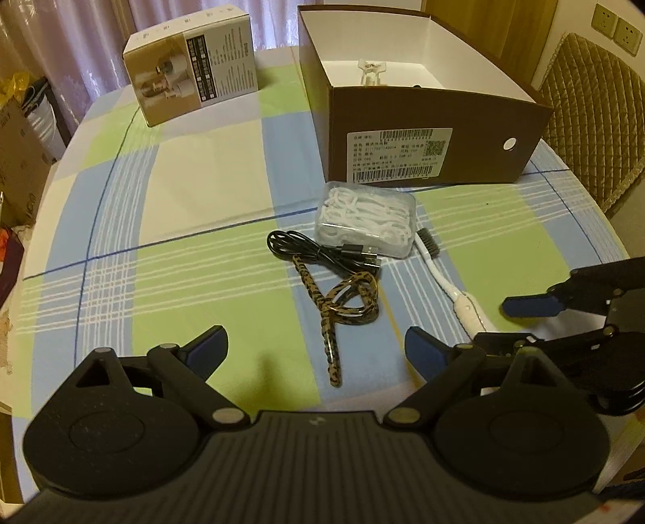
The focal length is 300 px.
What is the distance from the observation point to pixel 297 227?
0.279 meters

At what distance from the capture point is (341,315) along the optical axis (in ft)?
0.744

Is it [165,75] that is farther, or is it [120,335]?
[165,75]

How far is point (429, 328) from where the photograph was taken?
0.741 ft

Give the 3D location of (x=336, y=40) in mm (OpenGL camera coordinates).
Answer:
(35, 386, -434)

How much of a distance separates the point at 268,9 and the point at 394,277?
4.650 feet

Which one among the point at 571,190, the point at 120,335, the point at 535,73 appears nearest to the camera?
the point at 120,335

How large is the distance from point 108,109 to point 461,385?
657mm

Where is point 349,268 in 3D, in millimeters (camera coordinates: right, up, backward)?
(26, -9, -241)

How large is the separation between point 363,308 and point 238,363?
4.16 inches

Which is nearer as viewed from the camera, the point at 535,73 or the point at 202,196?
the point at 202,196

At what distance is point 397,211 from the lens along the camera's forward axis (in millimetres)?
258

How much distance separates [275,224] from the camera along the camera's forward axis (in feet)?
0.923

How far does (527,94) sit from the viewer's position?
24.6 cm

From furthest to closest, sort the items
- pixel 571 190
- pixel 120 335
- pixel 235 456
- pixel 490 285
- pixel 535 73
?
pixel 535 73 > pixel 571 190 > pixel 490 285 > pixel 120 335 > pixel 235 456

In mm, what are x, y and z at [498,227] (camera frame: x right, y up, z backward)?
(194, 31, -279)

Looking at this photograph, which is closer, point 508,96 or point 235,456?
point 235,456

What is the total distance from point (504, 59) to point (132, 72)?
3.090 ft

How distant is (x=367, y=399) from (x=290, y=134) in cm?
30.7

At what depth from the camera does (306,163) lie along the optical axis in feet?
1.061

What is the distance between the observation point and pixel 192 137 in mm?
358

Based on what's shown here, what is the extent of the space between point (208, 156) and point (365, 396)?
0.311 metres

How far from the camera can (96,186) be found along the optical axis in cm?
31.9
